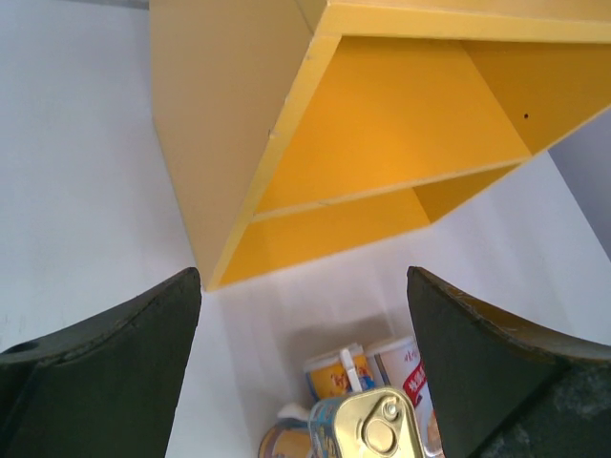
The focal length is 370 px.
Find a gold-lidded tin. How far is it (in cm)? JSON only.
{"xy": [372, 424], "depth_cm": 21.9}
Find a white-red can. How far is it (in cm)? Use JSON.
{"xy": [393, 358], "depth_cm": 38.6}
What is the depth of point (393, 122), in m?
0.340
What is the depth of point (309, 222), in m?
0.484
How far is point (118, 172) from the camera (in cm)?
43.1
